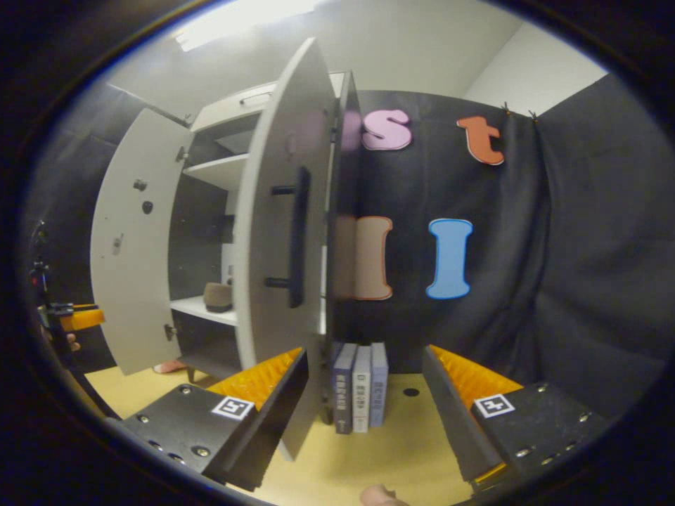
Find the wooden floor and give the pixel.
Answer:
(364,457)

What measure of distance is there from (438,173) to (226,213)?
0.83 meters

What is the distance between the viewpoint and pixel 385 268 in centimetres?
74.6

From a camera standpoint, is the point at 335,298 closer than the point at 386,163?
Yes

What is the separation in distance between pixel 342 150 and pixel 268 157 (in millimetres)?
296

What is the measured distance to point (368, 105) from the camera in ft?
2.45

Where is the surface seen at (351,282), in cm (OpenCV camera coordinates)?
(4.1, 9.7, 64.9)

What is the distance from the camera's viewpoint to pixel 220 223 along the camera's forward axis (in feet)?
2.65

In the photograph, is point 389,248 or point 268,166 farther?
point 389,248

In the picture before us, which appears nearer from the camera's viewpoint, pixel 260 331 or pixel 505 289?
pixel 260 331

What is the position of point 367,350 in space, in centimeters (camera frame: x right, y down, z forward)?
(7.5, 29.8, 54.9)

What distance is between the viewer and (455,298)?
2.312 ft

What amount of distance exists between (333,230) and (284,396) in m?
0.35

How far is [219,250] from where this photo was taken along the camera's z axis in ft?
2.67

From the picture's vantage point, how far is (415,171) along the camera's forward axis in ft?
2.36

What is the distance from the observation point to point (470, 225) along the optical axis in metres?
0.69

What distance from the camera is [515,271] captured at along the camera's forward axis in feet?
2.08

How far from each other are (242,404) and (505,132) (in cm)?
115.2
